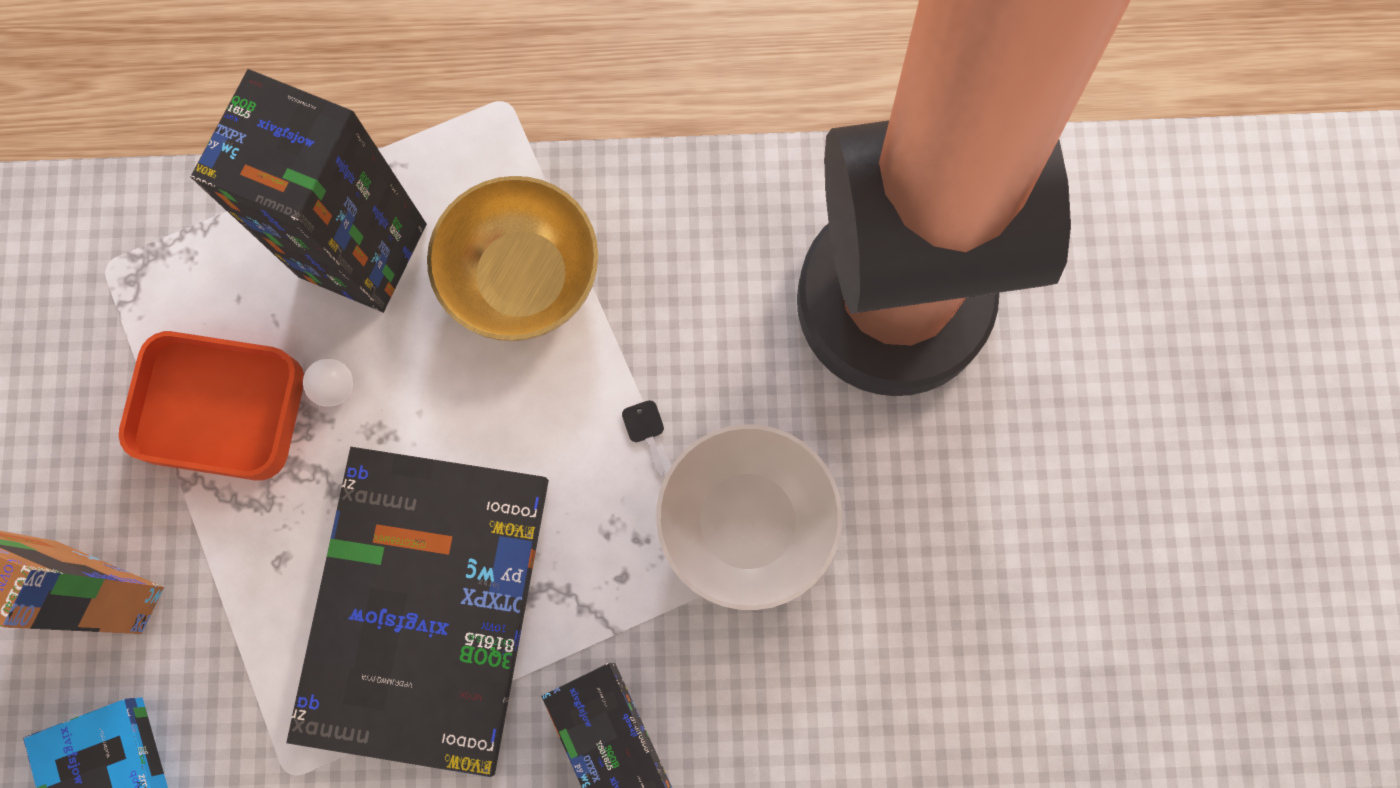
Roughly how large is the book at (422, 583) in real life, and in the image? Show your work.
True size ~ 20.1 cm
Edges: (390, 760), (445, 461)
Apparent size = sqrt((445 - 390)**2 + (760 - 461)**2) = 304 px
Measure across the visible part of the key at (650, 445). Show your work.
True size ~ 5.2 cm
Edges: (637, 404), (660, 475)
Apparent size = sqrt((660 - 637)**2 + (475 - 404)**2) = 75 px
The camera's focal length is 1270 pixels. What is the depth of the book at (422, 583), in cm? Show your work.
Depth = focal length * true size / apparent size = 1270 * 20.1 / 304 = 84.0 cm
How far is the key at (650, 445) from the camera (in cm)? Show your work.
Depth = focal length * true size / apparent size = 1270 * 5.2 / 75 = 88.1 cm
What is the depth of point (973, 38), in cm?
50.1
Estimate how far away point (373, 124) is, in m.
1.911
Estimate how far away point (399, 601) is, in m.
0.859
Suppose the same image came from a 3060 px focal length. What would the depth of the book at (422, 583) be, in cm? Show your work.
Depth = focal length * true size / apparent size = 3060 * 20.1 / 304 = 202.3 cm
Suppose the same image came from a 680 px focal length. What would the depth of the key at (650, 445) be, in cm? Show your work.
Depth = focal length * true size / apparent size = 680 * 5.2 / 75 = 47.1 cm
